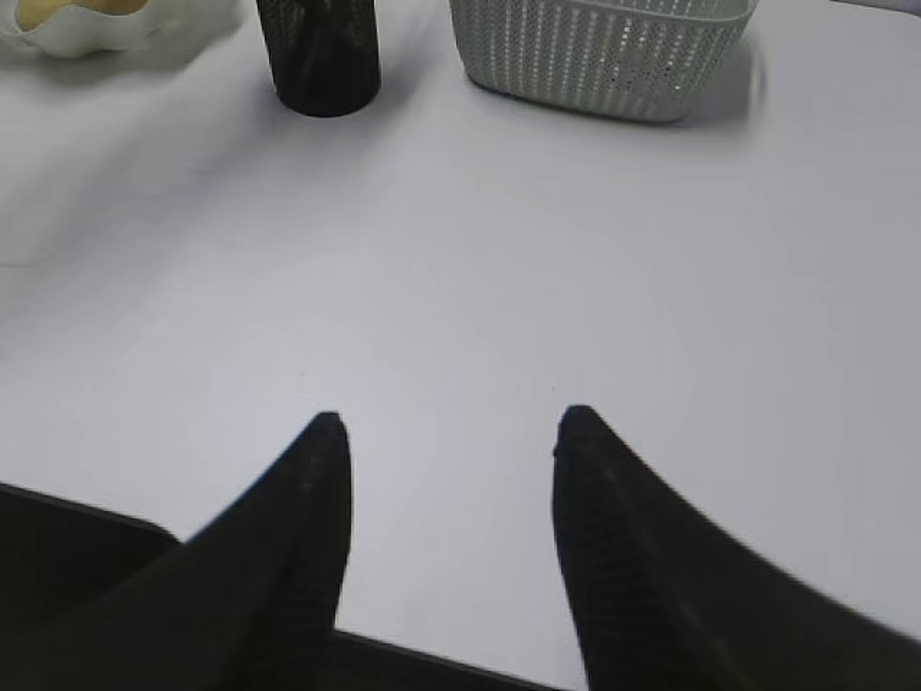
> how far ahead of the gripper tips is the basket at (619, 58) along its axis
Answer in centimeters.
37.3 centimeters
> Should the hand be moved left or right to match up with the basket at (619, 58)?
right
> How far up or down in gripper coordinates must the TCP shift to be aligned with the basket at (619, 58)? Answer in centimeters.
3.8 centimeters up
